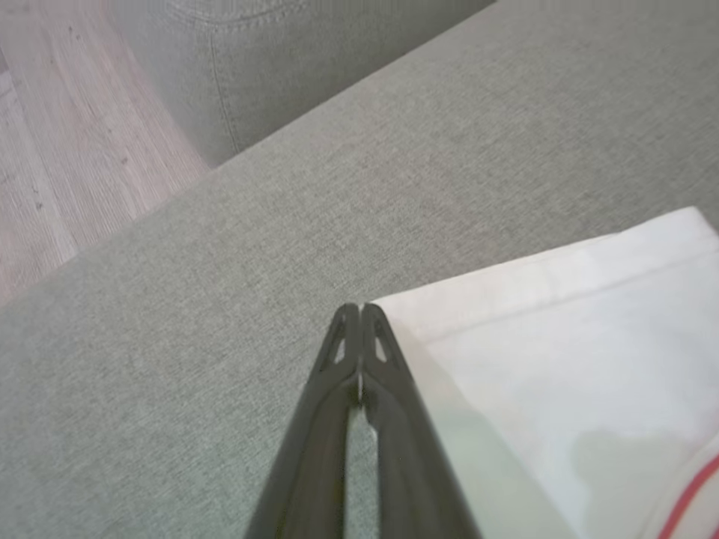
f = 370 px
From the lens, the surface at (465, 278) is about 5.8 inches away.
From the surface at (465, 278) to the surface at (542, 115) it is 3.5 inches.
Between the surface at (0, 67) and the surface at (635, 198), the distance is 41.9 inches.
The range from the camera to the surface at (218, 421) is 5.5 inches.
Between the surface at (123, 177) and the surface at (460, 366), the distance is 26.6 inches.
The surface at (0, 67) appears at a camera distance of 27.5 inches.
